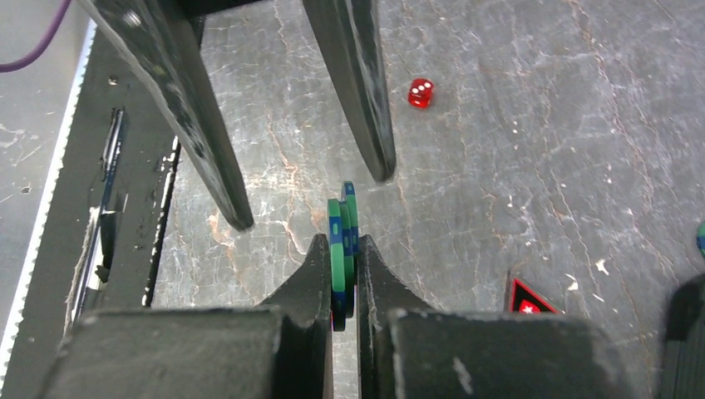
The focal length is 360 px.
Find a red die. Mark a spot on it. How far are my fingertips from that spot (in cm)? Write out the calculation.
Where the fingertips would meet: pixel (346, 241), depth ≈ 15.0 cm
Red die: pixel (421, 86), depth ≈ 28.8 cm
Ahead = object depth − fingertip depth = 28.8 − 15.0 = 13.8 cm
Right of the fingertips ≈ 5.9 cm
Down from the fingertips ≈ -10.8 cm
Total distance = √(ahead² + right² + down²) = √(13.8² + 5.9² + (-10.8)²) = 18.5 cm
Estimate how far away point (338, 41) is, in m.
0.087
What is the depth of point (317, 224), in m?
0.295
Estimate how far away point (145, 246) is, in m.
0.312
